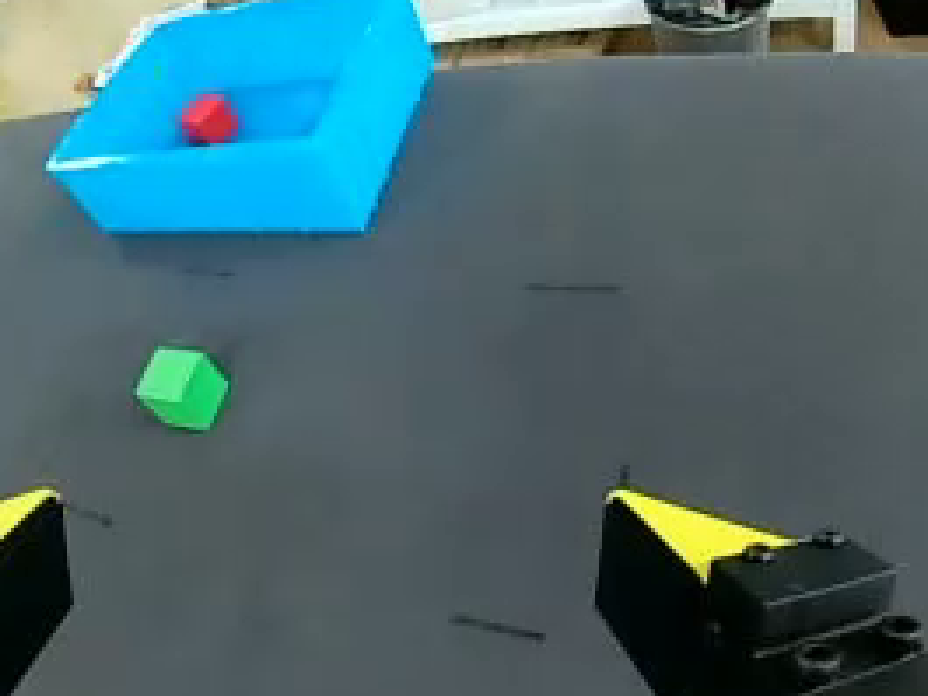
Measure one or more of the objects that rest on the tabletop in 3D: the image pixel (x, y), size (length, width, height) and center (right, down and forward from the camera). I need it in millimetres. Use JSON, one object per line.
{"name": "green cube", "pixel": [183, 389], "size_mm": [36, 30, 28], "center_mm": [-139, 26, 356]}

